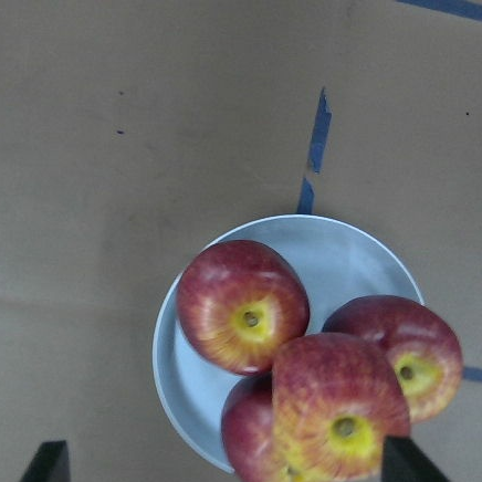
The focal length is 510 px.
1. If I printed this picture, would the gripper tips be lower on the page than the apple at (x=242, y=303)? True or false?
True.
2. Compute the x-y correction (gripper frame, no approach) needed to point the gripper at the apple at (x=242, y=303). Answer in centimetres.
Shift 2 cm to the right and 3 cm up.
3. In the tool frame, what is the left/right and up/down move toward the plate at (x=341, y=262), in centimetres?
The in-plane displacement from the gripper axis to the plate at (x=341, y=262) amounts to 9 cm to the right and 4 cm up.
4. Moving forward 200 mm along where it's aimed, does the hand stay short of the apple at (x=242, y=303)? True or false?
False
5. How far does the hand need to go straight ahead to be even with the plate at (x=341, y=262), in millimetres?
180 mm along the approach axis.
